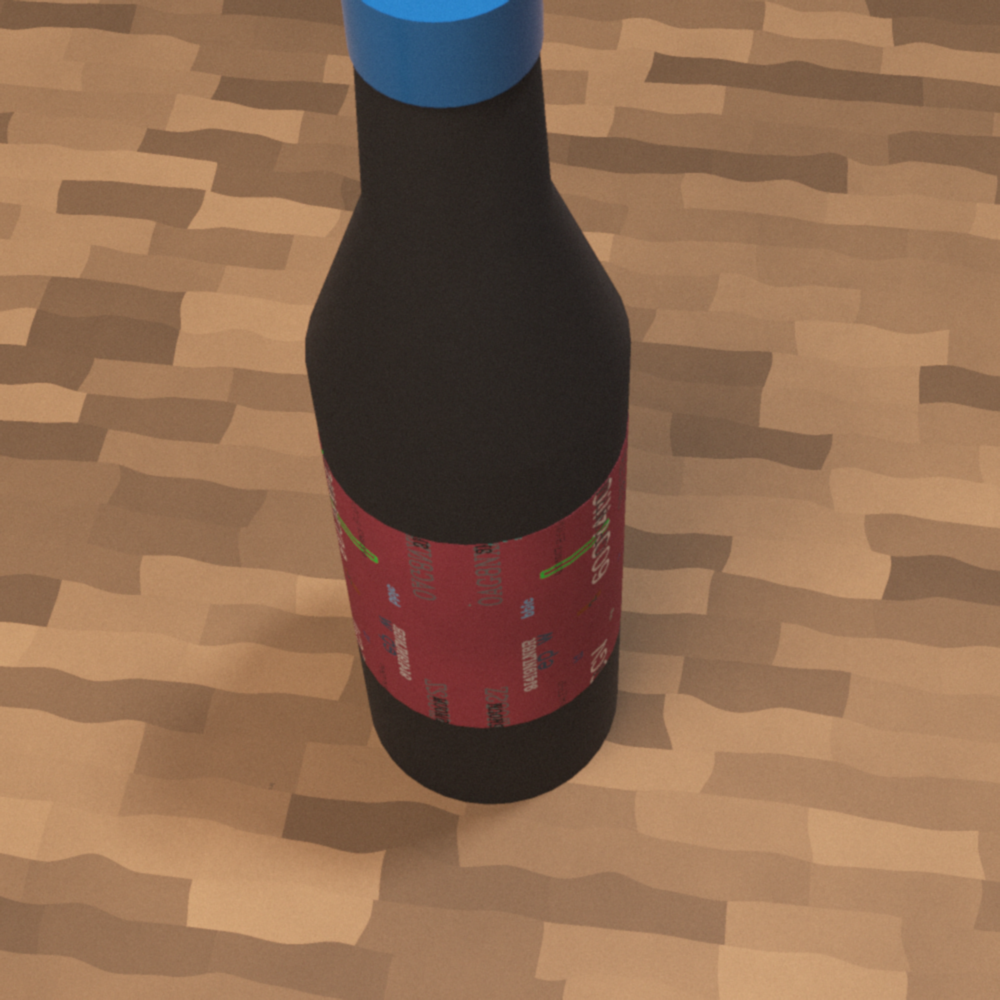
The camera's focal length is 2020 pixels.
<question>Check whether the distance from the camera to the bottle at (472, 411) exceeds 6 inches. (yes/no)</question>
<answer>Yes</answer>
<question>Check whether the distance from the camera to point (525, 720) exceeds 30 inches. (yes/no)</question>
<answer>No</answer>
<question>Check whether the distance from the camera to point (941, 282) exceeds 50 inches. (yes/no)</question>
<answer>No</answer>
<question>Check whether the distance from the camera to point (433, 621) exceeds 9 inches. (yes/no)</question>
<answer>Yes</answer>
